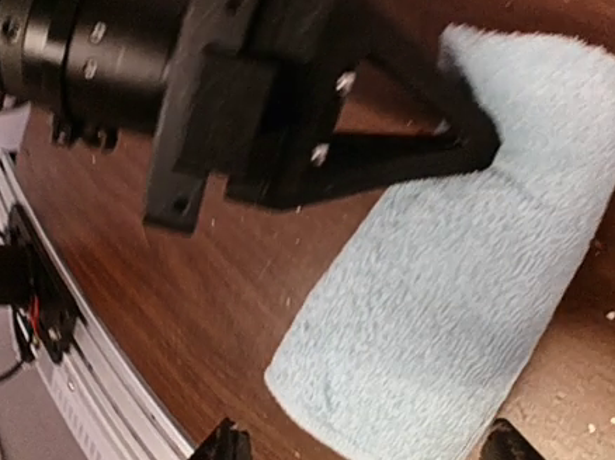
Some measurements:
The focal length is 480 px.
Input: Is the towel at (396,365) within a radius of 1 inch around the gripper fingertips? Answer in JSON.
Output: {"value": false}
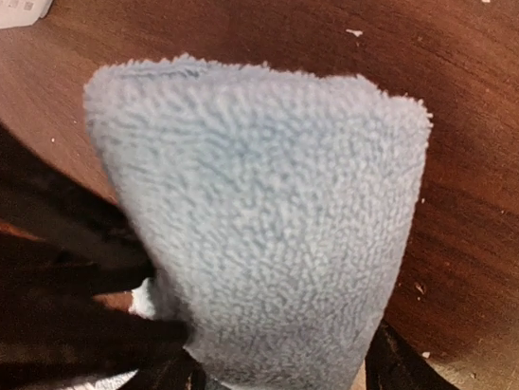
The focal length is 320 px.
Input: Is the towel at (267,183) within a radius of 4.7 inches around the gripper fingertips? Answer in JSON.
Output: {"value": true}
